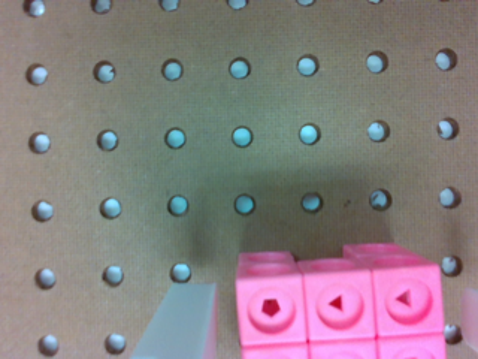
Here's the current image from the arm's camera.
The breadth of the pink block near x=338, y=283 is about 19 millimetres.
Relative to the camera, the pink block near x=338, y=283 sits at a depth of 132 millimetres.
